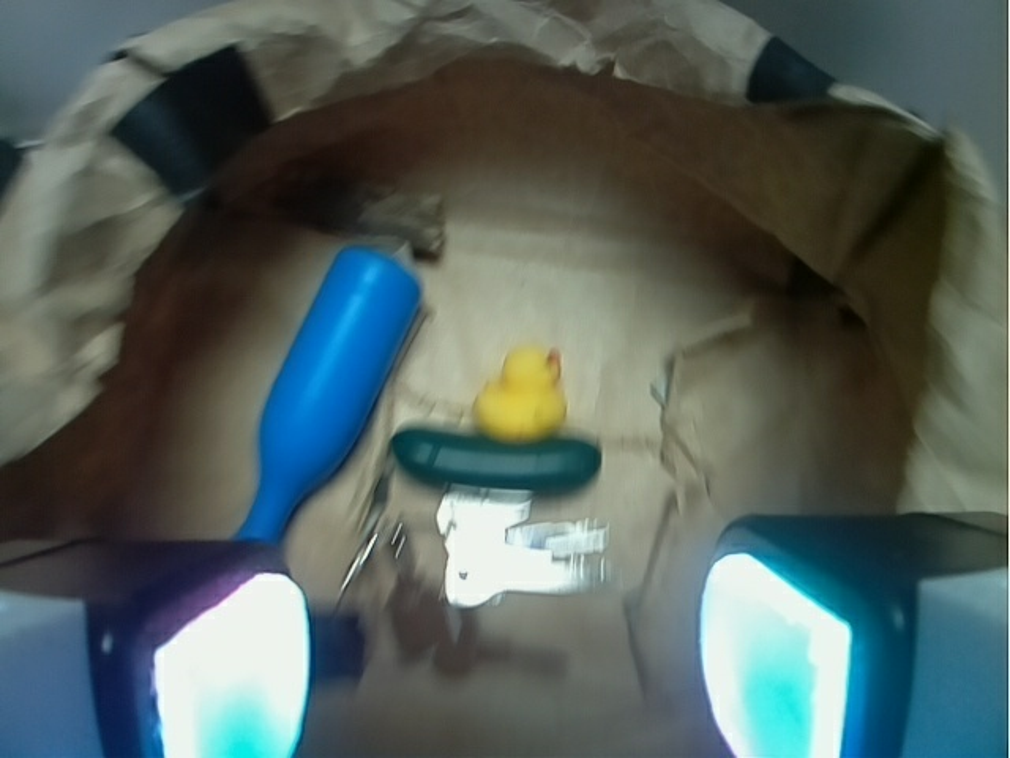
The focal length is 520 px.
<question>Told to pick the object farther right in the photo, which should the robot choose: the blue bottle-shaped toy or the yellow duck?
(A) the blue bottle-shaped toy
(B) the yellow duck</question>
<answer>B</answer>
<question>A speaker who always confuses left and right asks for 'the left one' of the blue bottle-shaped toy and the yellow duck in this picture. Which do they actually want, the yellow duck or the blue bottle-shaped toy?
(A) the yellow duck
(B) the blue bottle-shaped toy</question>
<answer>A</answer>
